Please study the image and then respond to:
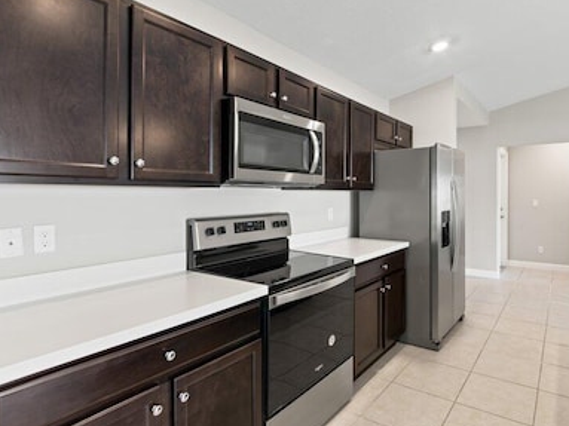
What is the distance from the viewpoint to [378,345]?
280 centimetres

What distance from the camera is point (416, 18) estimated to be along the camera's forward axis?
251cm

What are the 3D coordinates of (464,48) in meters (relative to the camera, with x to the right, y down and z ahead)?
(1.69, -1.55, 3.07)

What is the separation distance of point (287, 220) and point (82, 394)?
1.63 m

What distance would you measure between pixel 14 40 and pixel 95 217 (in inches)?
30.6

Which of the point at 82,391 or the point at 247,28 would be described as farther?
the point at 247,28

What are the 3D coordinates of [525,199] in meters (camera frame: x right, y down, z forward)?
(4.26, -0.24, 5.85)

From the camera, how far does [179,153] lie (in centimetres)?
180

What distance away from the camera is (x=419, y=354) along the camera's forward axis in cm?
301

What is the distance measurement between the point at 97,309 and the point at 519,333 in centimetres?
349

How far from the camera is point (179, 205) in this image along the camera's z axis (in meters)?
2.15

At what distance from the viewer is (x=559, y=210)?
18.0 feet

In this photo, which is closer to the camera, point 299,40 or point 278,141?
point 278,141

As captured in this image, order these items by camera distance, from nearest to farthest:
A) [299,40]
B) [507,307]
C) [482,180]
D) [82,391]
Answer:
[82,391], [299,40], [507,307], [482,180]

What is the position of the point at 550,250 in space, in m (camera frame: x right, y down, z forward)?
(4.55, 0.64, 5.65)

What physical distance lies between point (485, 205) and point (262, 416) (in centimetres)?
488

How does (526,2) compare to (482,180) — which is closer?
(526,2)

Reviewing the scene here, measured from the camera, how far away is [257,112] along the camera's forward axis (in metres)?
2.03

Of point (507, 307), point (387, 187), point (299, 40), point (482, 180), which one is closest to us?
point (299, 40)

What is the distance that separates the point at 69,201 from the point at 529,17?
134 inches

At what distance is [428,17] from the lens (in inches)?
98.3

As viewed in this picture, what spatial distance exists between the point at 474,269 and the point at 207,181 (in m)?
5.04

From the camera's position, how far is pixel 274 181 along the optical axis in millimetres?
2165
